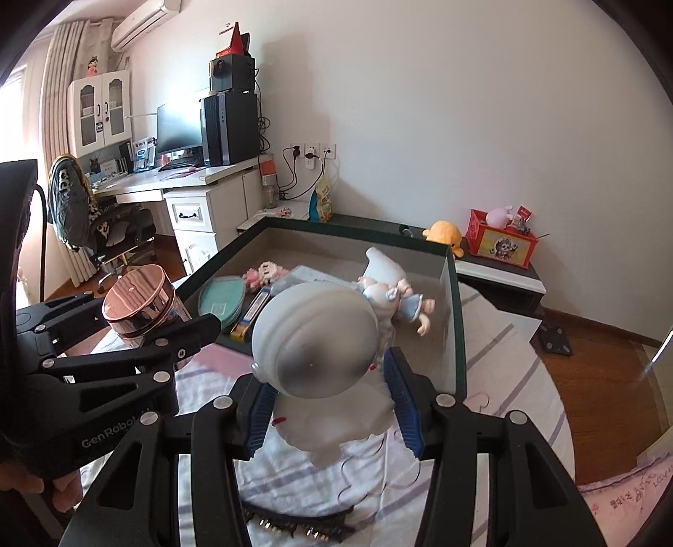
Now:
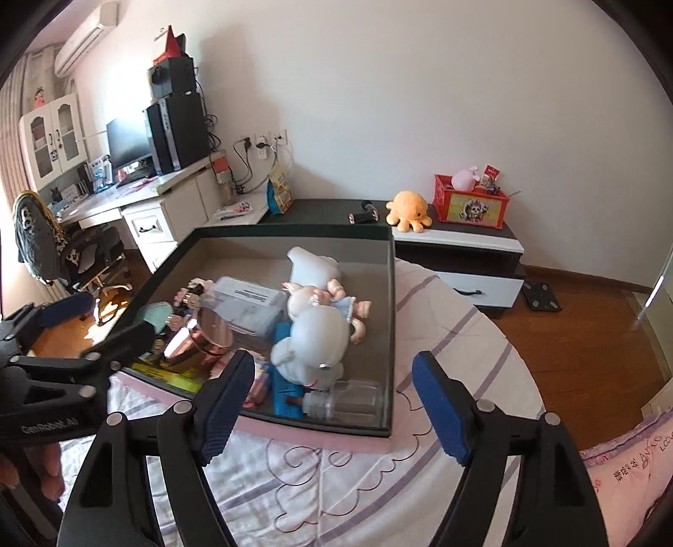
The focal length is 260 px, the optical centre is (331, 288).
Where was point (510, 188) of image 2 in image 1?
[539, 230]
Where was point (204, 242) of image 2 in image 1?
[271, 231]
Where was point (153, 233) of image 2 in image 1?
[192, 221]
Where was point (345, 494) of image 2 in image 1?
[408, 467]
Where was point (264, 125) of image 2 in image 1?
[315, 136]
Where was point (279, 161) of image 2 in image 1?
[325, 174]
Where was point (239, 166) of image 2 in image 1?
[285, 173]
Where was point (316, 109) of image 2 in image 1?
[367, 129]
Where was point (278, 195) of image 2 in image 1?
[320, 206]
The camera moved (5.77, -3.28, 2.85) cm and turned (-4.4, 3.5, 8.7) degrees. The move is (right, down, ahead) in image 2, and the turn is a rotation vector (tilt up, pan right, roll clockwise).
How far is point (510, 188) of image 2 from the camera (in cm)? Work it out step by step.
In image 1: (539, 230)
Lens distortion: too large to triangulate
Estimated depth ≈ 106.7 cm
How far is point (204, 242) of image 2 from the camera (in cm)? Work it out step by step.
In image 1: (271, 231)
Lens distortion: too large to triangulate
Estimated depth ≈ 34.9 cm
